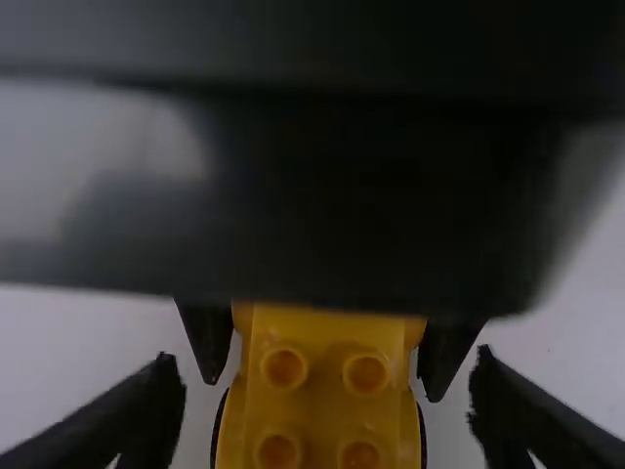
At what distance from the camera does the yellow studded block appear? The yellow studded block lies at roughly 9 centimetres from the camera.
